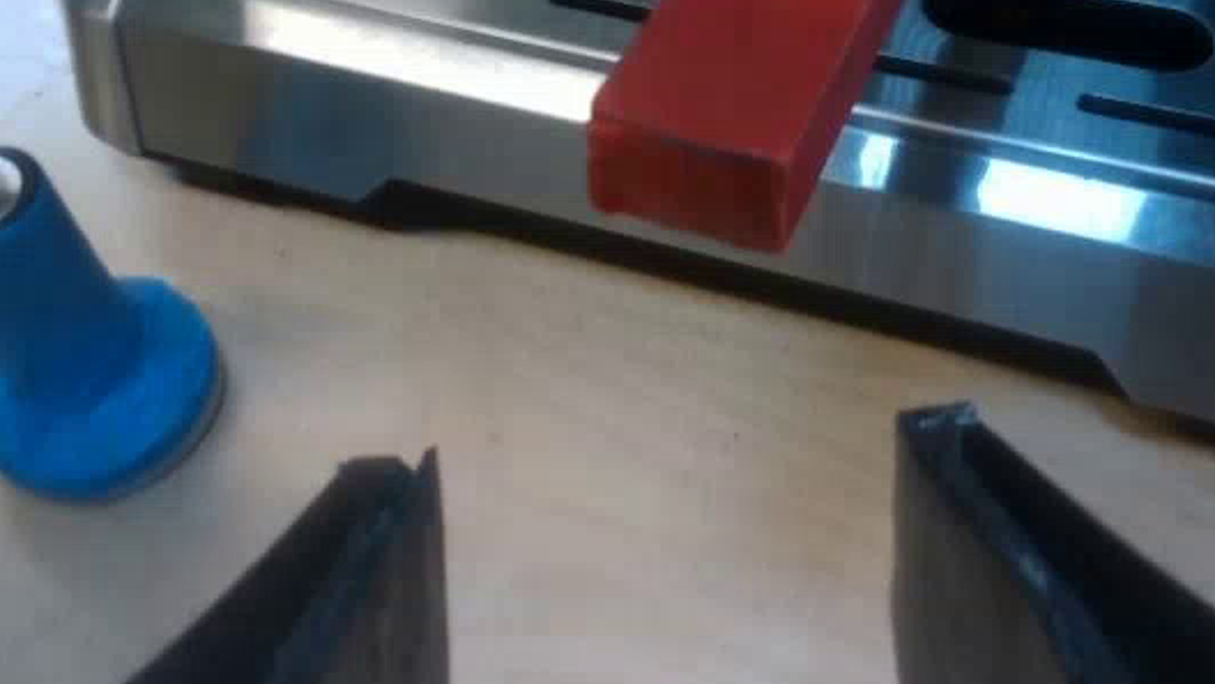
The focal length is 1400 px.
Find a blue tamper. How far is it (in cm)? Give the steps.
Position in the image: (60, 332)
Edges: (18, 150), (128, 492)
Size in the image = √((128 − 18)² + (492 − 150)²) = 359 px
True size ≈ 7.4 cm
Distance from the camera = focal length × true size / size in the image = 1400 × 7.4 / 359 = 28.9 cm
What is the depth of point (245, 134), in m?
0.315
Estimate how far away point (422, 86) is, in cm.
29.1
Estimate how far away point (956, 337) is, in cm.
30.4
